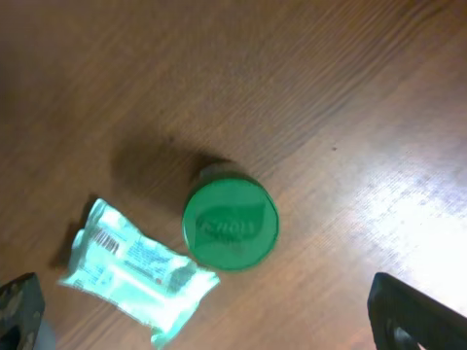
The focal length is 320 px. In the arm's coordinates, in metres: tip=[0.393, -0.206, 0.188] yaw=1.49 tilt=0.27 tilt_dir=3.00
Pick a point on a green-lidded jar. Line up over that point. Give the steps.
Green-lidded jar: pixel (232, 223)
Going straight down, the gripper lands at: (206, 200)
Error right in the image ≈ 0.017 m
Error up in the image ≈ -0.015 m
Image right, in the arm's axes = (cos(yaw), sin(yaw)) = (cos(1.49), sin(1.49)) = (0.081, 0.997)
Image up, in the arm's axes = (-sin(yaw), cos(yaw)) = (-0.997, 0.081)
Move = error right × image right + error up × image up = 0.017 × (0.081, 0.997) + (-0.015) × (-0.997, 0.081) = (0.016, 0.016) m
Goal = tip + move = (0.393, -0.206) + (0.016, 0.016) = (0.409, -0.190) m
Length of the move = √(0.016² + 0.016²) = 0.023 m
Lined up already (within 0.02 m)? 0.023 ≥ 0.02, so no
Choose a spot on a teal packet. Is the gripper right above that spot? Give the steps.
Teal packet: pixel (125, 268)
Going straight down, the gripper lands at: (206, 200)
Error right in the image ≈ -0.068 m
Error up in the image ≈ -0.074 m
Image right, in the arm's axes = (cos(yaw), sin(yaw)) = (cos(1.49), sin(1.49)) = (0.081, 0.997)
Image up, in the arm's axes = (-sin(yaw), cos(yaw)) = (-0.997, 0.081)
Move = error right × image right + error up × image up = -0.068 × (0.081, 0.997) + (-0.074) × (-0.997, 0.081) = (0.068, -0.074) m
Goal = tip + move = (0.393, -0.206) + (0.068, -0.074) = (0.461, -0.280) m
Length of the move = √(0.068² + (-0.074)²) = 0.100 m
Lined up (within 0.02 m)? 0.100 ≥ 0.02, so no
